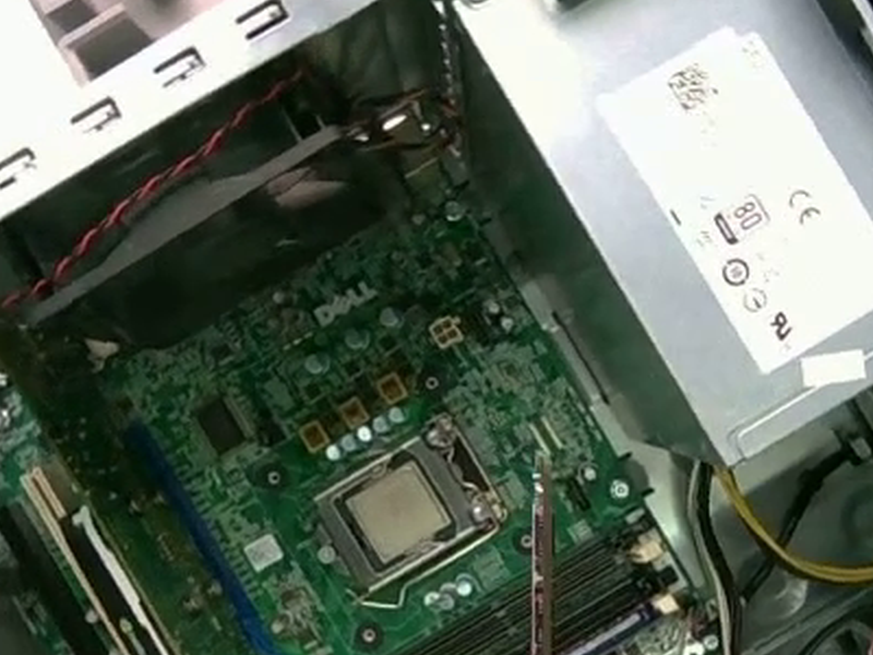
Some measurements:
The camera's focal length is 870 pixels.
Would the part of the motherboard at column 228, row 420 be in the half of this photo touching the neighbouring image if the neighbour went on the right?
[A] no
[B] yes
A

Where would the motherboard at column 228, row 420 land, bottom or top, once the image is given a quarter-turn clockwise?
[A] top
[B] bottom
A

